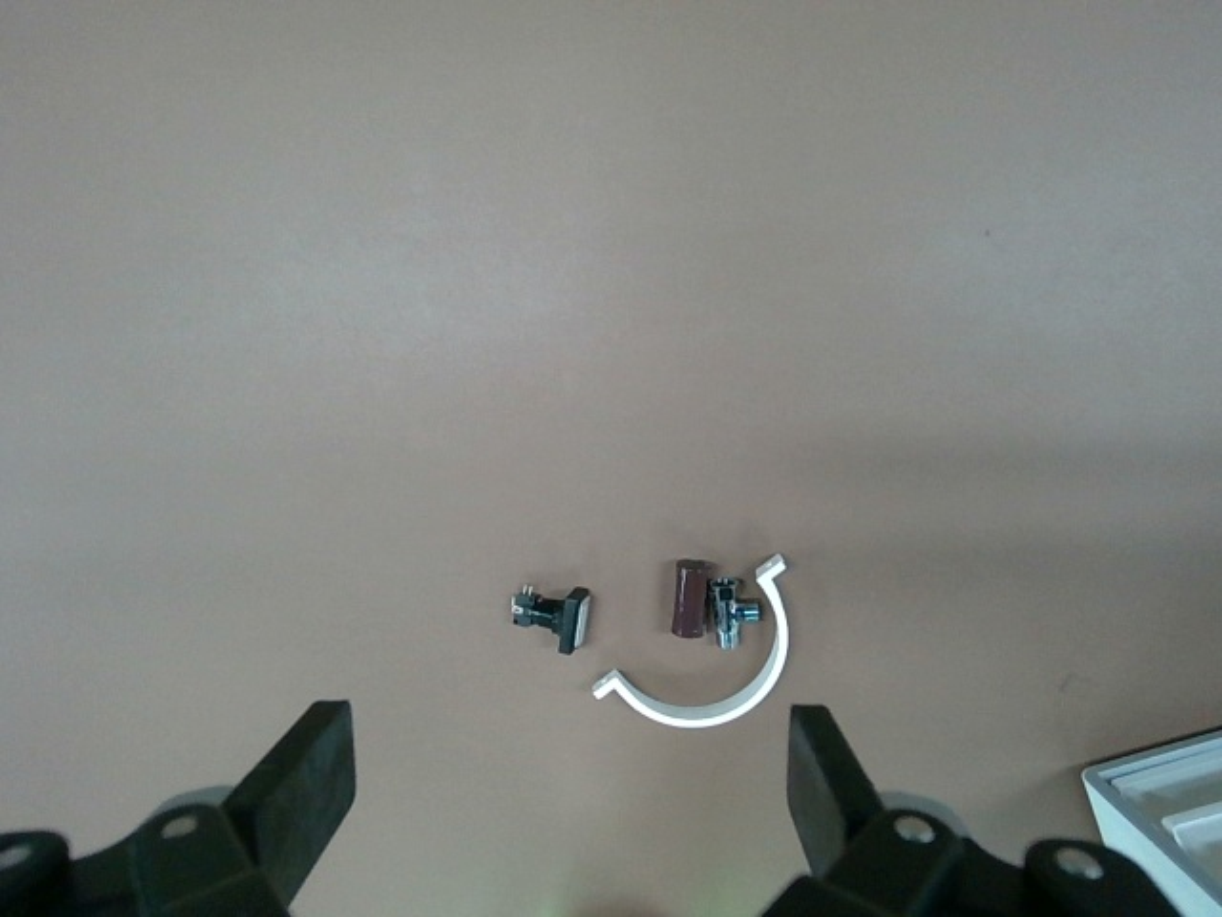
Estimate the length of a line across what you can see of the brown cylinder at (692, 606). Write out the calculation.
Actual span ≈ 6.5 cm
Opposite edges: (690, 637), (696, 561)
Apparent span = √((696 - 690)² + (637 - 561)²) = 76 px
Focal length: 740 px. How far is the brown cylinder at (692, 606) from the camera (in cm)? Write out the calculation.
Distance = focal length · actual span / apparent span = 740 · 6.5 / 76 = 63.3 cm
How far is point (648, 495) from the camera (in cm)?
62.8
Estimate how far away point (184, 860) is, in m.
0.097
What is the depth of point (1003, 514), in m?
0.611
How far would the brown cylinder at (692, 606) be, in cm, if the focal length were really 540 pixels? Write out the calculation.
Distance = focal length · actual span / apparent span = 540 · 6.5 / 76 = 46.2 cm
